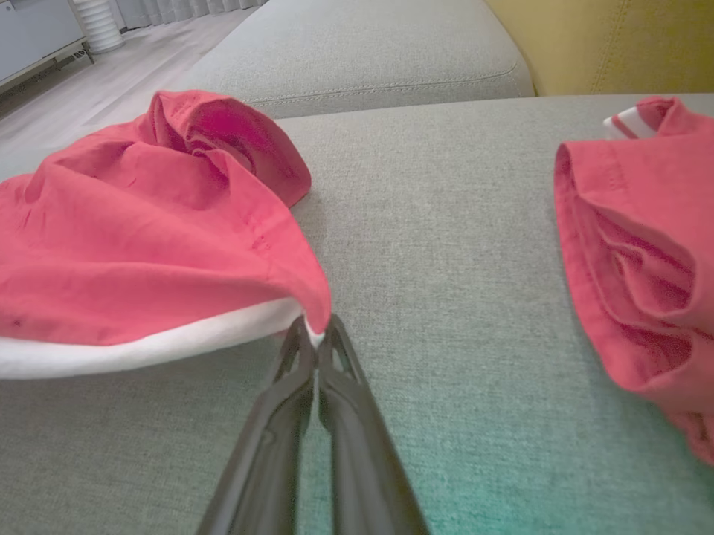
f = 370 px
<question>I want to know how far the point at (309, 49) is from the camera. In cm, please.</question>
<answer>55.9</answer>
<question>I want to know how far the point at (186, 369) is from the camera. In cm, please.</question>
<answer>14.4</answer>
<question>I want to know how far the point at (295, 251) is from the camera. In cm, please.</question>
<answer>11.8</answer>
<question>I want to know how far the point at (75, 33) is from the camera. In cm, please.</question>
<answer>234.1</answer>
